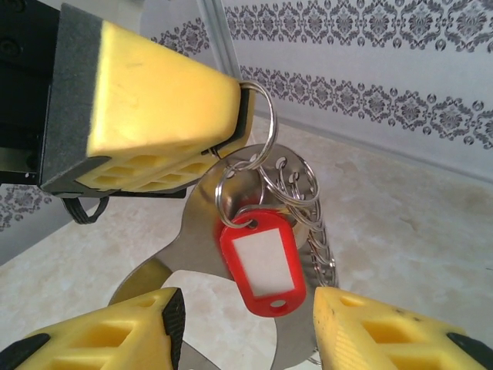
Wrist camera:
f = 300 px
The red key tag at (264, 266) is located 0.5 inches from the end effector's fingertips.
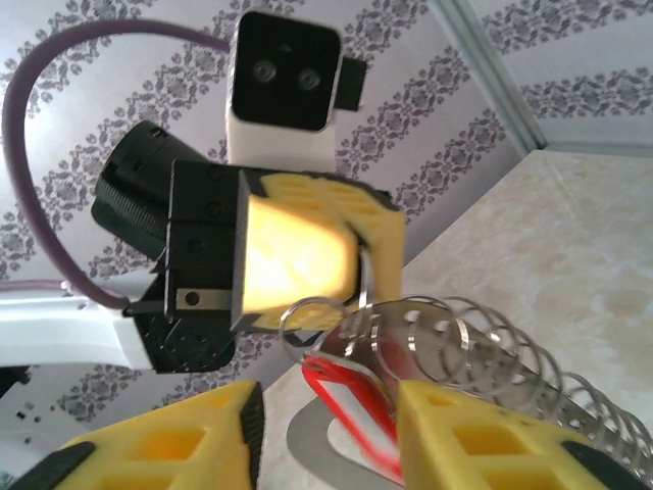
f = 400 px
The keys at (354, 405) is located 0.7 inches from the end effector's fingertips.
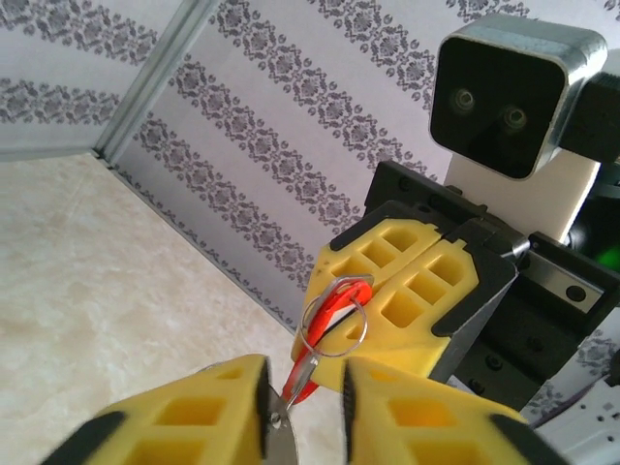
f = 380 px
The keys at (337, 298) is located 0.9 inches from the end effector's fingertips.
